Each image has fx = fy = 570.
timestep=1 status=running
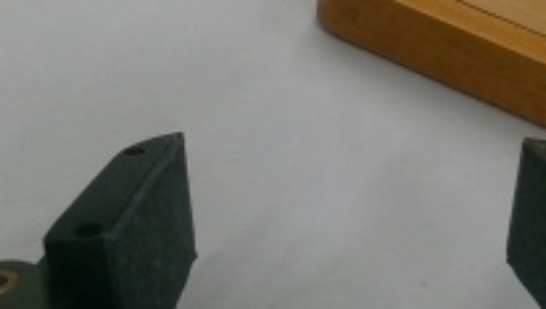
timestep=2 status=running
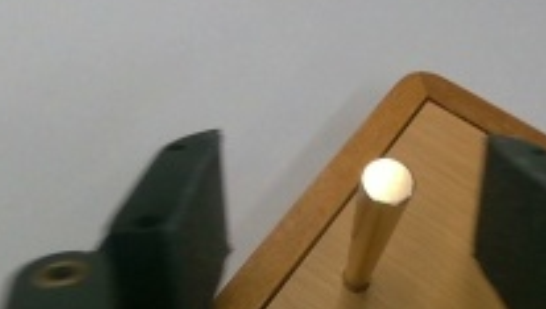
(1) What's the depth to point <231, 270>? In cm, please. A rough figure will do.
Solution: approx. 14 cm
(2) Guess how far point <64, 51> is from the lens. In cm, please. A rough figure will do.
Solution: approx. 18 cm
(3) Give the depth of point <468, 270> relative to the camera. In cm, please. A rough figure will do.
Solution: approx. 12 cm
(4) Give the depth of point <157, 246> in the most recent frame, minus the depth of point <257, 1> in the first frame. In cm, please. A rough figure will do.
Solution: -9 cm
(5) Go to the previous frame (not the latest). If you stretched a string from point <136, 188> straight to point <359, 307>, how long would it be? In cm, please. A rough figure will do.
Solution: approx. 6 cm
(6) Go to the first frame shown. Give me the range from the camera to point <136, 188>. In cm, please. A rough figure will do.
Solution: approx. 8 cm
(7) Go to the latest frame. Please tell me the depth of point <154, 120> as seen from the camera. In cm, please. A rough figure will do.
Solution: approx. 16 cm
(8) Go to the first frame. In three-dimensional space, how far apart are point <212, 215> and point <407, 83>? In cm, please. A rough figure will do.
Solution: approx. 7 cm
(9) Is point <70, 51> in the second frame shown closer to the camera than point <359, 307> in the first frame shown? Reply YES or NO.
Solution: NO
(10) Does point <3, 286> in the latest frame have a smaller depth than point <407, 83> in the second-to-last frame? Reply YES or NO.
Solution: YES
